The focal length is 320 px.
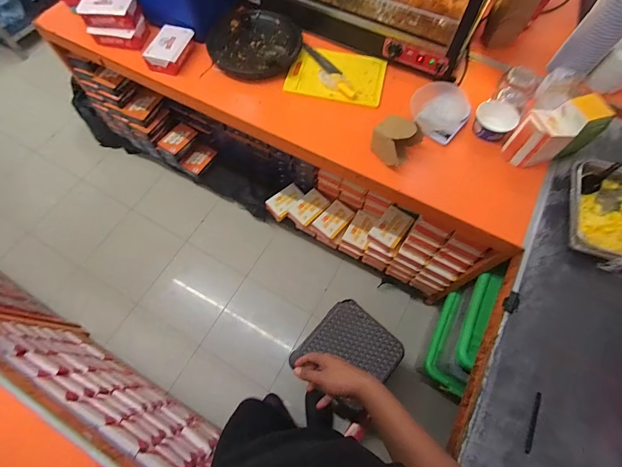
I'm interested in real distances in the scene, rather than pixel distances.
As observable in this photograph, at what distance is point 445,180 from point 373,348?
645 mm

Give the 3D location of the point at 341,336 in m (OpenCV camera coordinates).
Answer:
(0.103, 0.350, 1.095)

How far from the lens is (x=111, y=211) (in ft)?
6.19

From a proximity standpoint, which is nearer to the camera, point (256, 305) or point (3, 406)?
point (3, 406)

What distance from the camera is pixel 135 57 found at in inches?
51.30

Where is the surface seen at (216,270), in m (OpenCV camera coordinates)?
(-0.509, 0.196, 1.735)

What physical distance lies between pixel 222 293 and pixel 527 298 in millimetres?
1349

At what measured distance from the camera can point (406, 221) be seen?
1.35 meters

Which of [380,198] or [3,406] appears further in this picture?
[380,198]

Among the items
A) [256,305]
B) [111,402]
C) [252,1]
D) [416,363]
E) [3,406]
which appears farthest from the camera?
[256,305]

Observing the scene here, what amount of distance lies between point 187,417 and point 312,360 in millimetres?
880

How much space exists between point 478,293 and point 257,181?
1.13 metres

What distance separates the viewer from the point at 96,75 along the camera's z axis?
4.792 feet

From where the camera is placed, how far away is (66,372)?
39.84 inches

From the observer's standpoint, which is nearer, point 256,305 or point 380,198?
point 380,198

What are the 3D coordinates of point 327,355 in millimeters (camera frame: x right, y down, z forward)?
(31, 228, 602)

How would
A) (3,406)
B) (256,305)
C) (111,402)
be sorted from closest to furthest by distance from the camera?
(3,406) → (111,402) → (256,305)

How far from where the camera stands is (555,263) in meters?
0.93

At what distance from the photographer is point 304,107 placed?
1183mm

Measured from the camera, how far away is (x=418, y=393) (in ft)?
4.84

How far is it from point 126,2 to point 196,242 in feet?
3.58

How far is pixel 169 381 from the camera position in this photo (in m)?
1.51

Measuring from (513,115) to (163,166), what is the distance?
1787 millimetres
